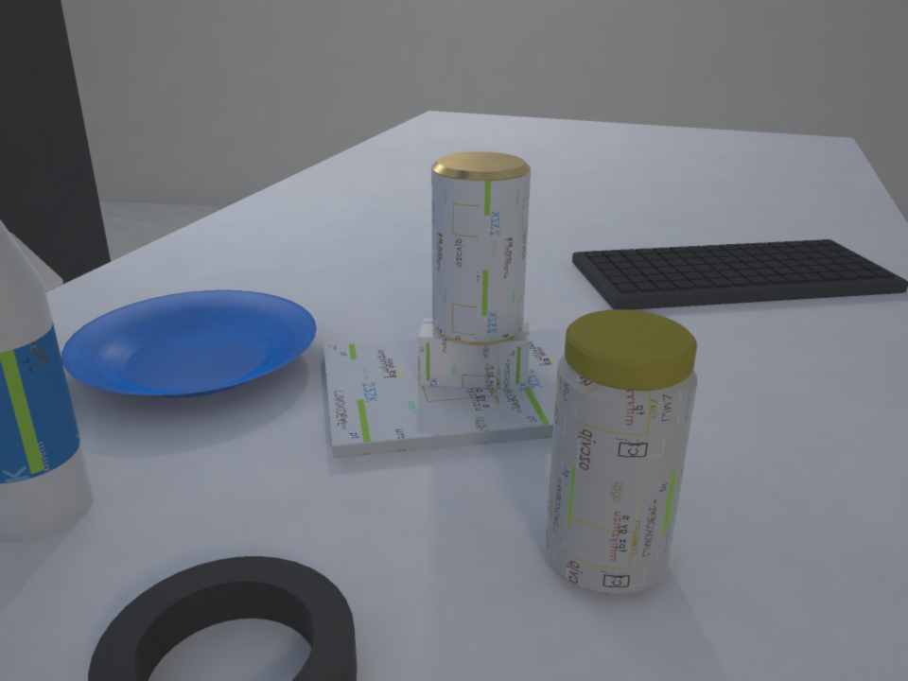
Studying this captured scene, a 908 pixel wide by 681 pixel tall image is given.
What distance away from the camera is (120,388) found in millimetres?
566

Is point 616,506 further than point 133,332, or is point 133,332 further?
point 133,332

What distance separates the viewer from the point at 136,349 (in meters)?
0.646

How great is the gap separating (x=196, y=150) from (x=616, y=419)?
337.6cm

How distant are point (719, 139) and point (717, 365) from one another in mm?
941

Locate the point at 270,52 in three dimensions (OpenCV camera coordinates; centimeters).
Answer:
(-74.0, -116.4, 320.0)

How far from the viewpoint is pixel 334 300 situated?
2.474 ft

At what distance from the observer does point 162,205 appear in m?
3.494

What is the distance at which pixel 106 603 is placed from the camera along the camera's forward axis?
398mm

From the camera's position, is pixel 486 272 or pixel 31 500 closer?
pixel 31 500

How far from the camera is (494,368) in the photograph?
569 mm

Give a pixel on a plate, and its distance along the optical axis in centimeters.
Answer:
[188, 343], 65.8 centimeters

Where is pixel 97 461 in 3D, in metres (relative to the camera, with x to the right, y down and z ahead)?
(-0.230, 0.078, 0.511)

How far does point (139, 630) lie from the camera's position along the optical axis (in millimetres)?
351

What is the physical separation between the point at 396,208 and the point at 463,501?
2.050ft

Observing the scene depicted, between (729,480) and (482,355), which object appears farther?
(482,355)

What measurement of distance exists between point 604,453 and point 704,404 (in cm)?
24.5

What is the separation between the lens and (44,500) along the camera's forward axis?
1.427 feet

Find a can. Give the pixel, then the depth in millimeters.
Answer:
[479,246], 516 millimeters
